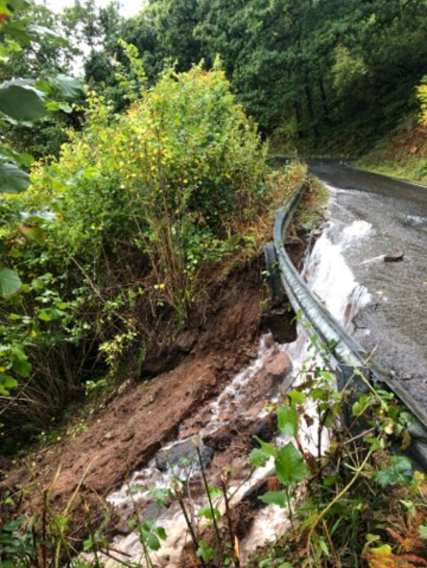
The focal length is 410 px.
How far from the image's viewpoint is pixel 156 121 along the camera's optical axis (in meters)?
6.52

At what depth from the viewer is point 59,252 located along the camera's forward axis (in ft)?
22.5

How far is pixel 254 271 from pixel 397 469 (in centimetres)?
481

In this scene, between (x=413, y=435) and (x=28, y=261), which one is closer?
(x=413, y=435)

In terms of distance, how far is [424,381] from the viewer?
3.69 m

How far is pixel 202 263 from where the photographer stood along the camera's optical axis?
6.87 meters

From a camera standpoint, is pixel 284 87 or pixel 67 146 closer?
pixel 67 146

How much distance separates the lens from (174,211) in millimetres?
6770

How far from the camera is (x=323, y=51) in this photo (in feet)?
68.3

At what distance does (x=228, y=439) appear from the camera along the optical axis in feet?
15.1

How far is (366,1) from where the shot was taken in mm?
18438

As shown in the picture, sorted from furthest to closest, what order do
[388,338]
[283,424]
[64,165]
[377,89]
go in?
[377,89], [64,165], [388,338], [283,424]

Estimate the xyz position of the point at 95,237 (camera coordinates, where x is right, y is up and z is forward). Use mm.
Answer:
(-1983, 779, 6906)

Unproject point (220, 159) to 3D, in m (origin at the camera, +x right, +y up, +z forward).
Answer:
(0.13, 2.37, 7.86)

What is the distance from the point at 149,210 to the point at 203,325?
200 centimetres

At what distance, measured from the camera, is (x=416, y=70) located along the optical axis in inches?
816

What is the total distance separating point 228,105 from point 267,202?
113 inches

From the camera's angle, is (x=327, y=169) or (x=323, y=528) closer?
(x=323, y=528)

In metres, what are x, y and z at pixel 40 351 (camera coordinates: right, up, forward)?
(-2.83, -1.10, 6.73)

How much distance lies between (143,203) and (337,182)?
9757 mm

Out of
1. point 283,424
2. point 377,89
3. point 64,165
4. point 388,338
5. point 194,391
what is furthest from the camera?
point 377,89

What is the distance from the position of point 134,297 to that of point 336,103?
26229mm

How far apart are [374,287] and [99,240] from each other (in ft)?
14.2
